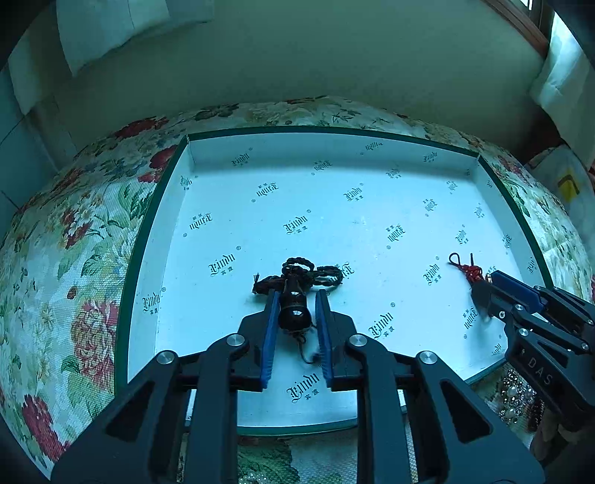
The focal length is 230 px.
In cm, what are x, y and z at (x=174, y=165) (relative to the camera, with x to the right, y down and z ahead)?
(-9.9, -6.0, 16.0)

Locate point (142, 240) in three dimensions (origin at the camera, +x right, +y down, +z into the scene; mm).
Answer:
(-95, 0, 118)

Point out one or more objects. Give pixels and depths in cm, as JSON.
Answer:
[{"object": "box", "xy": [156, 261], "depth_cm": 13.0}, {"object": "dark braided pendant", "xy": [296, 294], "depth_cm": 11.9}]

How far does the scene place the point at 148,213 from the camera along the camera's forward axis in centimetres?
12.7

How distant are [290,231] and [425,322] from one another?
0.376 ft

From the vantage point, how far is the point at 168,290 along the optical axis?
0.433 ft

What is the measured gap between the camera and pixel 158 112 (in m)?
0.326

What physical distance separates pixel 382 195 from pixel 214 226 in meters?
0.142

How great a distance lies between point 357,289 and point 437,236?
0.092 metres

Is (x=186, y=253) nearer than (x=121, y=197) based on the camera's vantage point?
Yes

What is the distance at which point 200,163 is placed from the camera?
19.7cm

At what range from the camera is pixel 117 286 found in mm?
130

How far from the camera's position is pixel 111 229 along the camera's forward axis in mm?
158

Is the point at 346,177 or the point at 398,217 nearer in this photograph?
the point at 398,217

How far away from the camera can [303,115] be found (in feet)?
0.892

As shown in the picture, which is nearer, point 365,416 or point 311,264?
point 365,416

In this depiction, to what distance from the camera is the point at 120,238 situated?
0.153 metres

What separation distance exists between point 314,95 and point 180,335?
43.3cm
